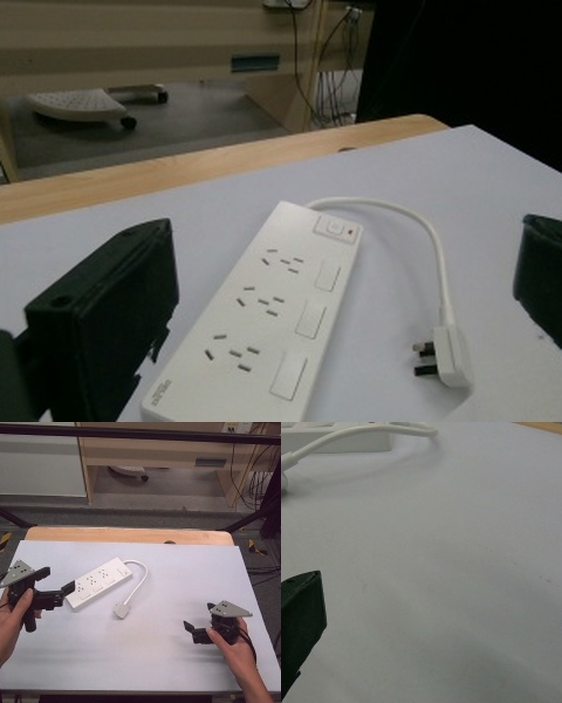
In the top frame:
Estimate the true distance between the strip @ column 262, row 317 and point column 120, row 118. Give it in cm. Roughly is fine. Digits only. 170
Quick check: how far is point column 415, row 241 from point column 315, row 79? Give it in cm. Roughly is fine. Digits only. 144
Quick one: depth of the strip @ column 262, row 317? Give it in cm. Roughly is fine. Digits only. 26
Who's farther from the camera here, point column 392, row 389 or point column 415, row 241? point column 415, row 241
Which would the camera see as farther away: point column 206, row 28 or point column 315, row 79? point column 315, row 79
Report the point-to-point distance between point column 186, row 217 and point column 216, row 345. Give it in cm. Roughly is fine. Digits only. 16
